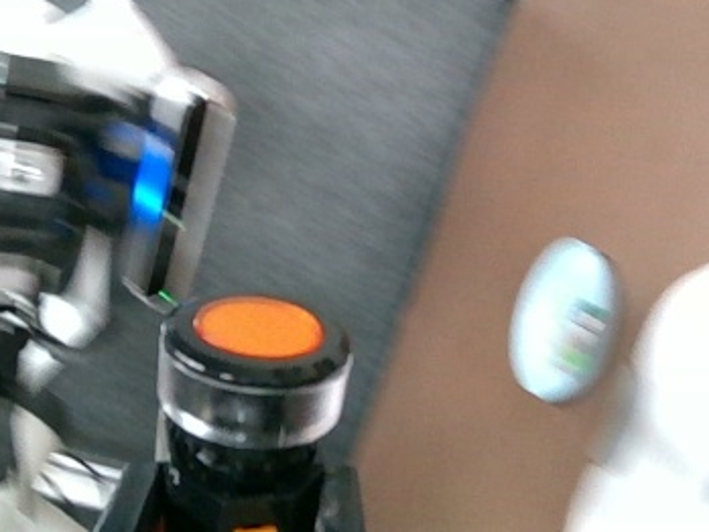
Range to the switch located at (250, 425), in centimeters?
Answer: roughly 13.5 centimeters
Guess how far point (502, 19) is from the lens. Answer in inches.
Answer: roughly 58.9 inches
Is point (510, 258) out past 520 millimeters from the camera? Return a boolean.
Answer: true
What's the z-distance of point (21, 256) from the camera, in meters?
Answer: roughly 0.373 meters
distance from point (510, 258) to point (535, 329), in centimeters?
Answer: roughly 19.5 centimeters
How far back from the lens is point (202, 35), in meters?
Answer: roughly 1.458 meters
